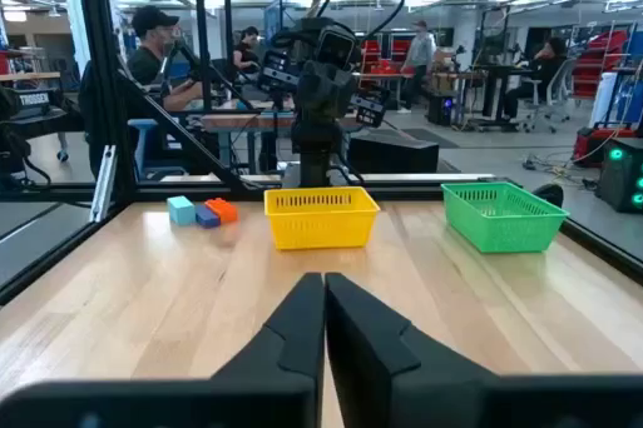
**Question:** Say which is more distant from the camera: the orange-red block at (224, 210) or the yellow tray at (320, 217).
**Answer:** the orange-red block

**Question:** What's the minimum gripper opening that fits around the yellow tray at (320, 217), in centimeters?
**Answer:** around 13.8 centimeters

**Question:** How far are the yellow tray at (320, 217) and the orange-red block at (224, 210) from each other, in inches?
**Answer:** around 7.8 inches

